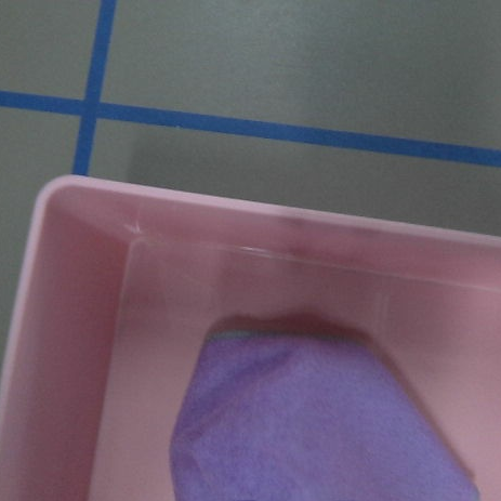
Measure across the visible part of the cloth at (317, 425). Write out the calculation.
Physical span: about 13.7 cm
Edge pixels: (176, 425), (429, 425)
Span in the image = 429 - 176 = 253 px
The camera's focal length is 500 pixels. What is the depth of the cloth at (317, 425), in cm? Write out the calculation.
Depth = focal length * physical span / span in the image = 500 * 13.7 / 253 = 27.1 cm
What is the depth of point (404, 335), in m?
0.295
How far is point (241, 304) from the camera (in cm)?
30.0
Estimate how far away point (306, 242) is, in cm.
25.5
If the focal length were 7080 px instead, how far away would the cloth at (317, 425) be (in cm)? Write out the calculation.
Depth = focal length * physical span / span in the image = 7080 * 13.7 / 253 = 383.4 cm
